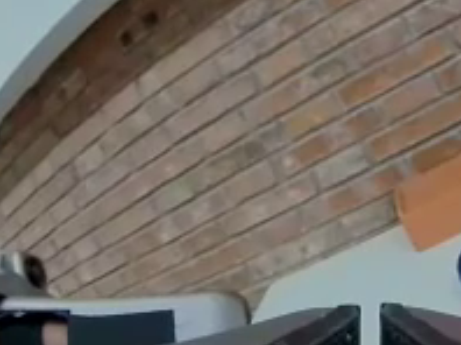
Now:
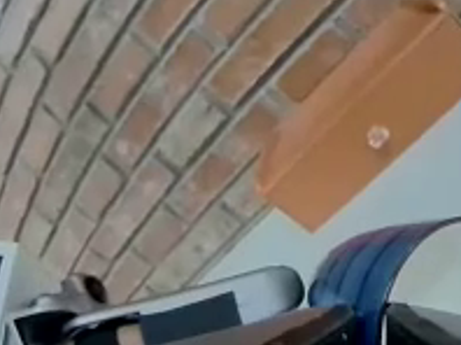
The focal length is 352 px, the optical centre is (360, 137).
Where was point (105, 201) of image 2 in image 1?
[252, 193]
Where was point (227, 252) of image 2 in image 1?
[324, 258]
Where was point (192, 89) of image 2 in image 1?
[355, 142]
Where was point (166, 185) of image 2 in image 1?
[307, 196]
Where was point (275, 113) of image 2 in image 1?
[403, 174]
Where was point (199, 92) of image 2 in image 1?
[359, 145]
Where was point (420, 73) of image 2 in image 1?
out of view
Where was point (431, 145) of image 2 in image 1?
out of view
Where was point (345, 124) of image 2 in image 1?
out of view
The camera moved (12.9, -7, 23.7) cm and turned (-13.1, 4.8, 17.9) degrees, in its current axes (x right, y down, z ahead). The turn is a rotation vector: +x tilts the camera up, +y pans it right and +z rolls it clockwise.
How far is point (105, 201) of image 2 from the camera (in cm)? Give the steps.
Same point in image 1: (252, 193)
Lens distortion: too large to triangulate
Depth ≈ 46.6 cm
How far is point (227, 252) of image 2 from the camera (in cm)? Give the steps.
Same point in image 1: (324, 258)
Lens distortion: too large to triangulate
Depth ≈ 51.9 cm
